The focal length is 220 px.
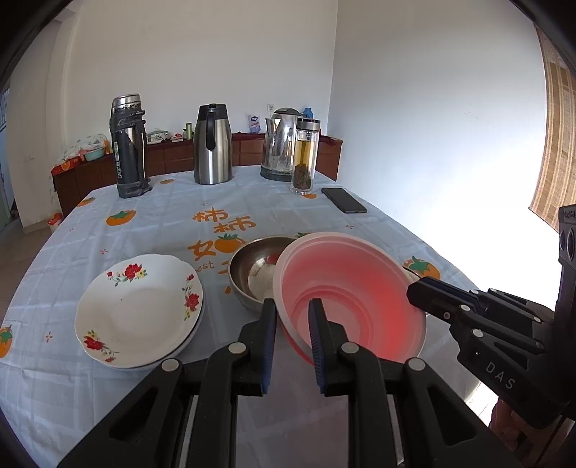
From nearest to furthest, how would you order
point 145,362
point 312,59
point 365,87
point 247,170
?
1. point 145,362
2. point 247,170
3. point 365,87
4. point 312,59

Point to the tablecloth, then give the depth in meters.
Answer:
(162, 230), 0.405 meters

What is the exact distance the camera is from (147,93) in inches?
64.83

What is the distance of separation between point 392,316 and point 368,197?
221.0 centimetres

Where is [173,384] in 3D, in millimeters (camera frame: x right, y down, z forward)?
(-39, 45, 56)

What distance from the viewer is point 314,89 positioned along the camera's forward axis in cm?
228.2

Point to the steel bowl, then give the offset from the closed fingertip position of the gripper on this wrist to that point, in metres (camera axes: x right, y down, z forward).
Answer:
(252, 266), offset (-0.048, -0.011, 0.147)

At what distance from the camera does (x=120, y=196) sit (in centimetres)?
54.5

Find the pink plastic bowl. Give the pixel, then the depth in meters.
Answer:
(351,298), 0.177 meters

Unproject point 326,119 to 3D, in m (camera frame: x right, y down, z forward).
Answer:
(0.481, -1.715, 2.576)

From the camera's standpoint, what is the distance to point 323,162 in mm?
2490

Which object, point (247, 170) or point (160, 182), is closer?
point (160, 182)

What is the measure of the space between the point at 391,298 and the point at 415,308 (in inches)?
0.93

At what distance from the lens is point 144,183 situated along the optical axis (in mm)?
561

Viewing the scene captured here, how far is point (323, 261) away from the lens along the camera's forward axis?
0.172m

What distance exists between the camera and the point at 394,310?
15.5 cm

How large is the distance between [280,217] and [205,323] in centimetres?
29.9

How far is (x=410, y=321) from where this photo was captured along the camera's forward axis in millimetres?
137

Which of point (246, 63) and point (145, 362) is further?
point (246, 63)

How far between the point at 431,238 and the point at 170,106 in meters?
2.928
